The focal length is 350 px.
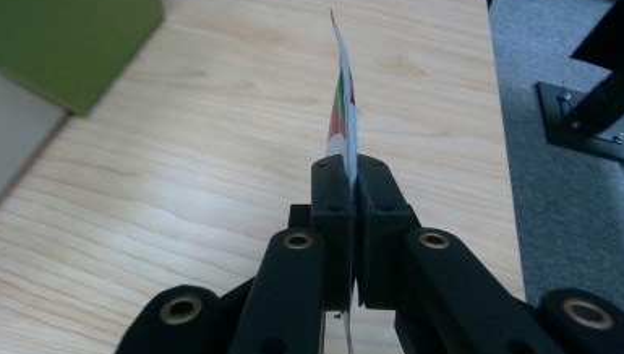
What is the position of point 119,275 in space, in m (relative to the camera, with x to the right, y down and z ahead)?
(-0.094, 0.048, 0.171)

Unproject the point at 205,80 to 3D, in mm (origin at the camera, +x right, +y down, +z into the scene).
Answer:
(-78, -70, 253)

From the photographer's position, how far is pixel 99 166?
204mm

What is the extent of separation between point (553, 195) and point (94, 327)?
3.865 ft

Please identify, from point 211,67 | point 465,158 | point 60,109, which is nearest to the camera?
point 60,109

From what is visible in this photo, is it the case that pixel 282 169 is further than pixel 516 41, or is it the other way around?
pixel 516 41

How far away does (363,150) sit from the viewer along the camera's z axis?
234 millimetres

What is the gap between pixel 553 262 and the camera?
903 millimetres

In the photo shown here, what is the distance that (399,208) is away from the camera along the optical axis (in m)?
0.08

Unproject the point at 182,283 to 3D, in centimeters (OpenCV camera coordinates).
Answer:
(-6.4, 5.2, 17.3)

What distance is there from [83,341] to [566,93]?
1.54m

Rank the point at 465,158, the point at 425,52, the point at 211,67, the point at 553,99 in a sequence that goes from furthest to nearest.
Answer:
the point at 553,99 → the point at 425,52 → the point at 211,67 → the point at 465,158

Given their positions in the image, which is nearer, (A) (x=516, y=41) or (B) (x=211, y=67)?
(B) (x=211, y=67)

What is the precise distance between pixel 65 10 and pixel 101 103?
2.40 inches

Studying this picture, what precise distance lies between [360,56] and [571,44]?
5.469ft

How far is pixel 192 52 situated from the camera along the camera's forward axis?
0.27 m

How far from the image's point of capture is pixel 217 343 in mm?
57

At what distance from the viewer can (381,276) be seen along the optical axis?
8.2 cm

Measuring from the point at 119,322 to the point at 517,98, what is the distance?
1408 millimetres

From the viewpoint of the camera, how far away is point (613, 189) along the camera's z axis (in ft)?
3.49

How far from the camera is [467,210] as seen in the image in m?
0.22

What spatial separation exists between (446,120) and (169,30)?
22.9 cm

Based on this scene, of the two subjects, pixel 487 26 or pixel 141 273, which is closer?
pixel 141 273
